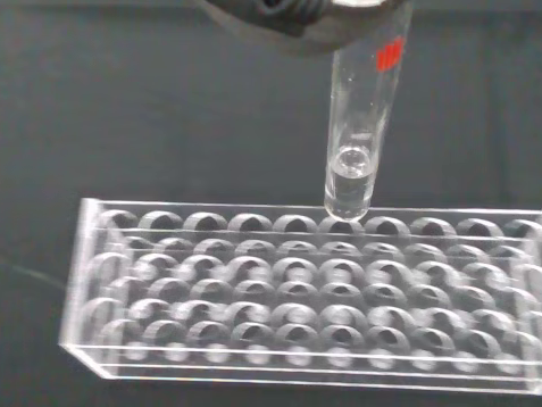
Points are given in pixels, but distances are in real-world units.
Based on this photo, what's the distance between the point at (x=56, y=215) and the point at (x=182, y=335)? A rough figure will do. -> Straight line: 120mm.
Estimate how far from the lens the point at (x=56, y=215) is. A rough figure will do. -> Roughly 453mm.
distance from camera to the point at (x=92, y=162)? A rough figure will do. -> Somewhere near 470mm.
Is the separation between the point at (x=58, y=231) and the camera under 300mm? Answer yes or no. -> No.
